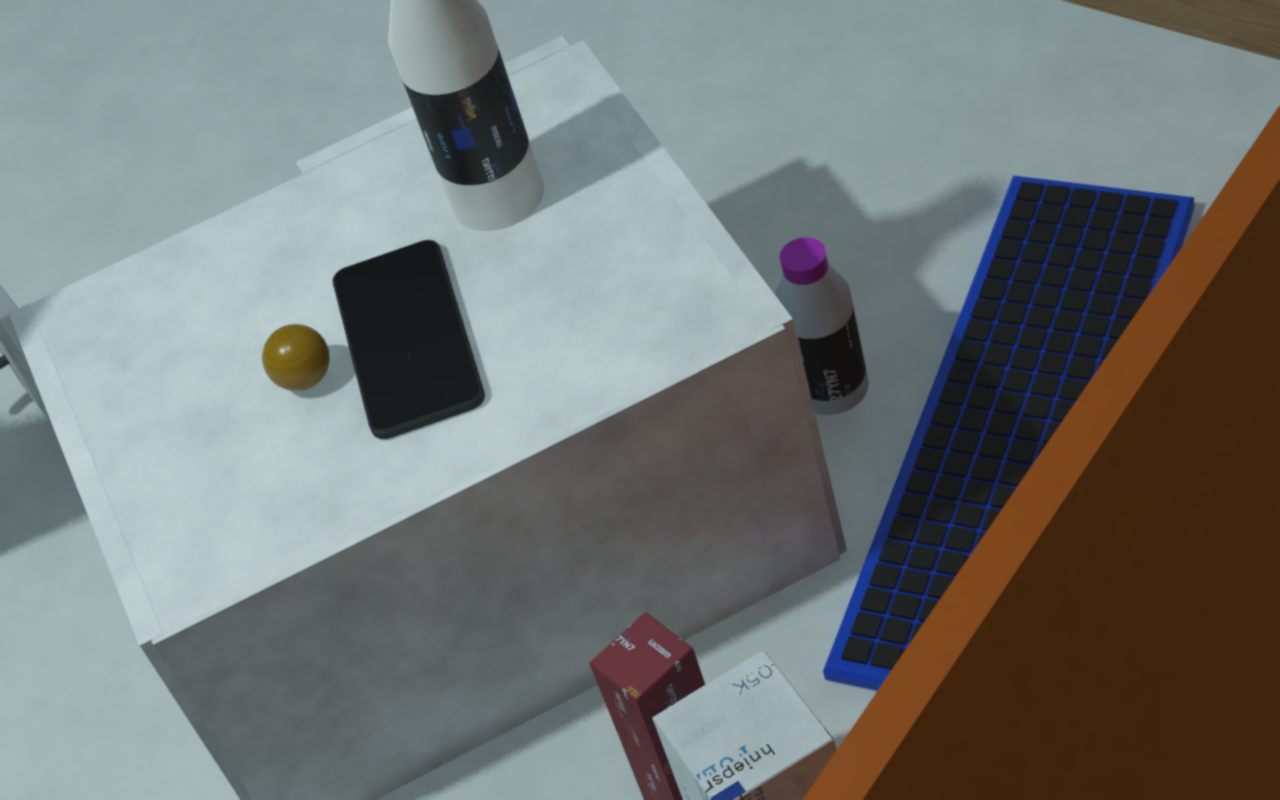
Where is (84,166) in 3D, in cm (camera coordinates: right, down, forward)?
(-45.6, -19.2, 191.9)

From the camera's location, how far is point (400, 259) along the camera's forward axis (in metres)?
1.429

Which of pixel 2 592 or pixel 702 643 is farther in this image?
pixel 2 592

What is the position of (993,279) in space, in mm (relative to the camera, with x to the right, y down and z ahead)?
(244, -83, 1612)

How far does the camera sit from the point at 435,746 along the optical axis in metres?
1.453

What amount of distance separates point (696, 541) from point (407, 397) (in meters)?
0.206

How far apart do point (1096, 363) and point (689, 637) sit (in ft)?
1.076

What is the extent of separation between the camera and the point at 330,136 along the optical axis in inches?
74.00

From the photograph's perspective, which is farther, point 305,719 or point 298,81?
point 298,81

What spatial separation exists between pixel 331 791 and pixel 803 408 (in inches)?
14.73

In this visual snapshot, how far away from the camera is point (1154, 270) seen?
5.207 ft

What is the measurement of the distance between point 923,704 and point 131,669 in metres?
0.811

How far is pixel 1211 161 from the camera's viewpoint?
166.4cm

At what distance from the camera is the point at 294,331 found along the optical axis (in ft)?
4.474

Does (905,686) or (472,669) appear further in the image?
(472,669)

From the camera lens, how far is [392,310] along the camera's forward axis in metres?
1.402

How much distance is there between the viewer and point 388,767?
1.447 meters
